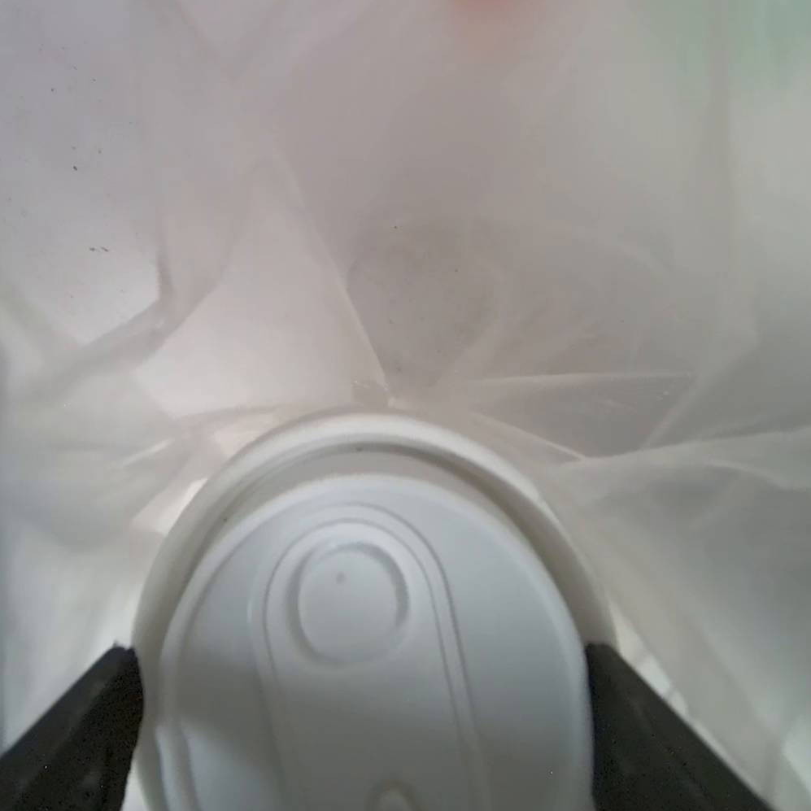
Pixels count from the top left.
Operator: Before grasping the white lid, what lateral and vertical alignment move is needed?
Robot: right 0.1 in, down 0.3 in
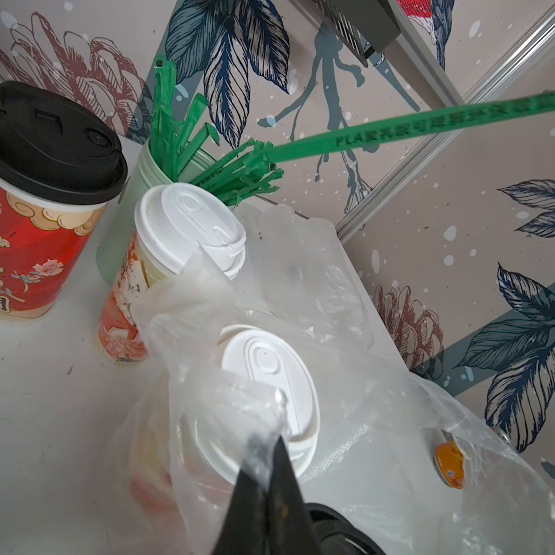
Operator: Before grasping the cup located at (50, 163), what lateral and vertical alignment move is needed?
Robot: left 4.7 in, up 2.3 in
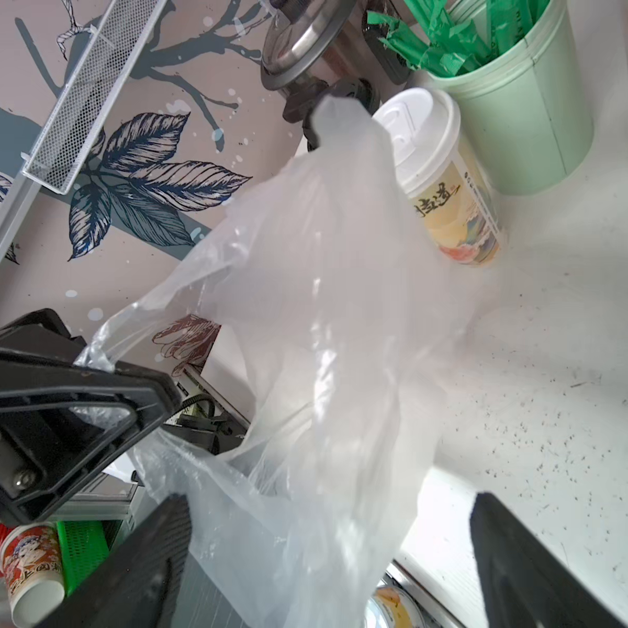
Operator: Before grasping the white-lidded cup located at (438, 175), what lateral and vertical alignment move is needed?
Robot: right 3.1 in, up 2.1 in
